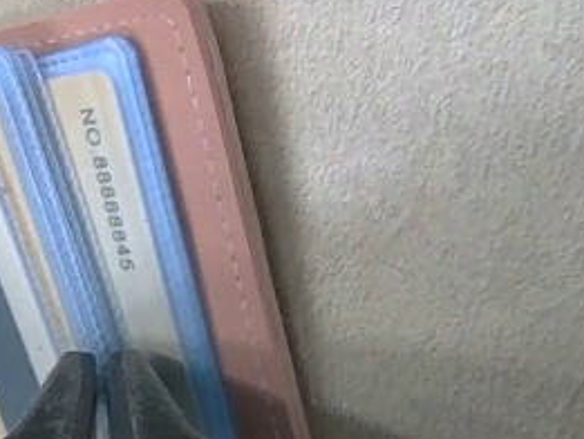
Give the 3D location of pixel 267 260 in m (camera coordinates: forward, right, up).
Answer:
(0.142, -0.004, -0.006)

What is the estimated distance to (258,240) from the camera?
0.451 ft

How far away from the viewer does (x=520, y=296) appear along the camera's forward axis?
0.127 m

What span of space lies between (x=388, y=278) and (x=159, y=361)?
1.45 inches

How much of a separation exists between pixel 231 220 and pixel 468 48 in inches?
1.49

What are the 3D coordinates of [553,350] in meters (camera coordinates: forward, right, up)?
(0.127, 0.032, -0.016)

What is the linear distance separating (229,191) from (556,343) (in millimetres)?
46

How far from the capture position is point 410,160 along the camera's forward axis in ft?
0.423

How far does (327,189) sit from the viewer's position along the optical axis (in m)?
0.135

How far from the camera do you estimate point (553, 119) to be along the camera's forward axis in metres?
0.120

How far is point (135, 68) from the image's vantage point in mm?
133

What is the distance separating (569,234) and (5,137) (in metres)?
0.078

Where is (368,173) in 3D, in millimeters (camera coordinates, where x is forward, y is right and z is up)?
(132, 9, 6)

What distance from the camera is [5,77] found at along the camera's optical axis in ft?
0.449

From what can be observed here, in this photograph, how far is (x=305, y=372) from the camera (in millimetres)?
145

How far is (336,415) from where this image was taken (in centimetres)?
14.4
